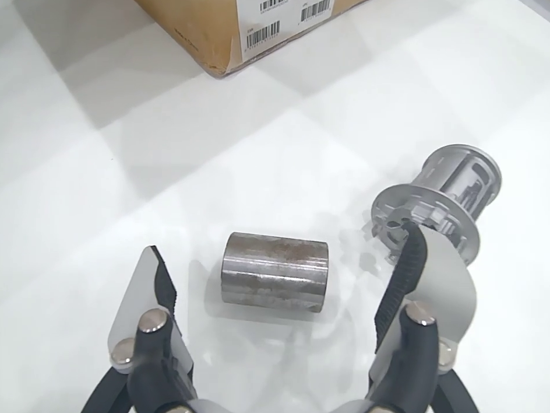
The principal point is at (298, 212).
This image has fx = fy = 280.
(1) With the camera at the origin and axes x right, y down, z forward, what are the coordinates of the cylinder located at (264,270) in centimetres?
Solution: (-1.3, 2.1, 13.0)
